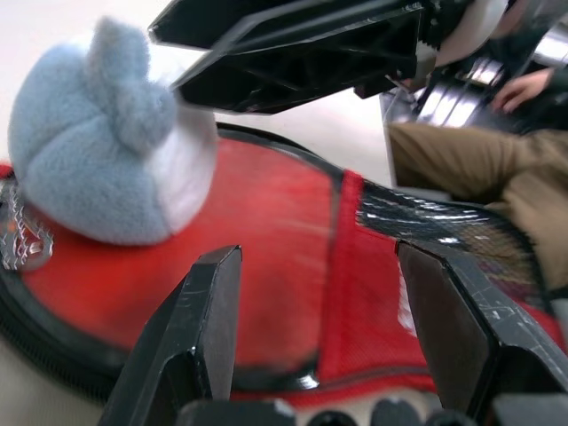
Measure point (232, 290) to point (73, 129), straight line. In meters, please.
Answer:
Approximately 0.073 meters.
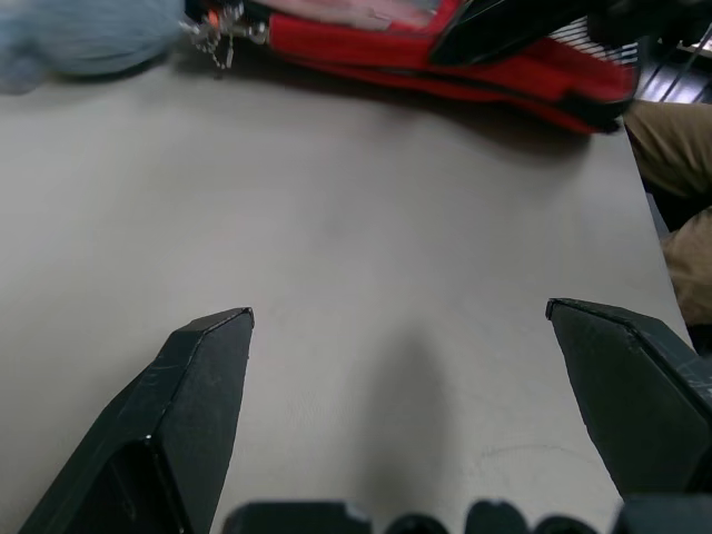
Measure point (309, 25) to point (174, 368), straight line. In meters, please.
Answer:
Approximately 0.189 meters.
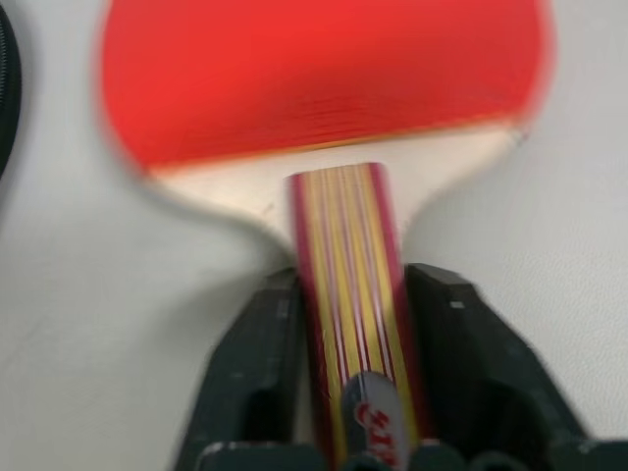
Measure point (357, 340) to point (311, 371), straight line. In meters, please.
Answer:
Approximately 0.012 meters.
